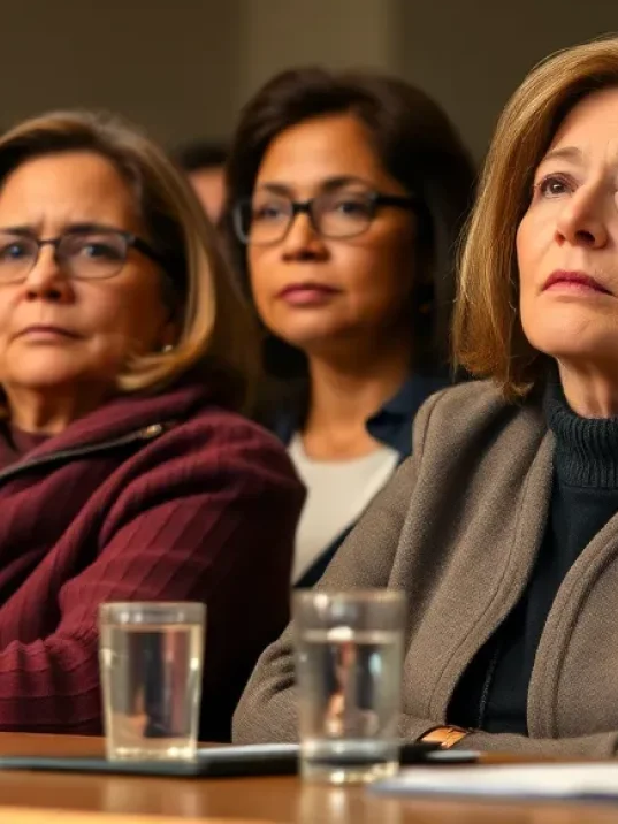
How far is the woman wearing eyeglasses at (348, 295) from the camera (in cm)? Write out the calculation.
Opposite edges: (332, 70), (312, 585)
Actual size ≈ 31.4 cm
Apparent size = √((332 - 312)² + (585 - 70)²) = 515 px
Focal length ≈ 7540 px
Depth = focal length · actual size / apparent size = 7540 · 31.4 / 515 = 459.7 cm
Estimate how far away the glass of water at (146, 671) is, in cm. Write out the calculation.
Opposite edges: (152, 602), (152, 758)
Actual size ≈ 7.5 cm
Apparent size = 758 - 602 = 156 px
Depth = focal length · actual size / apparent size = 7540 · 7.5 / 156 = 362.5 cm
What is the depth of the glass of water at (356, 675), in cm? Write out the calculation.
Opposite edges: (349, 591), (352, 783)
Actual size ≈ 9.0 cm
Apparent size = √((352 - 349)² + (783 - 591)²) = 192 px
Depth = focal length · actual size / apparent size = 7540 · 9.0 / 192 = 353.4 cm
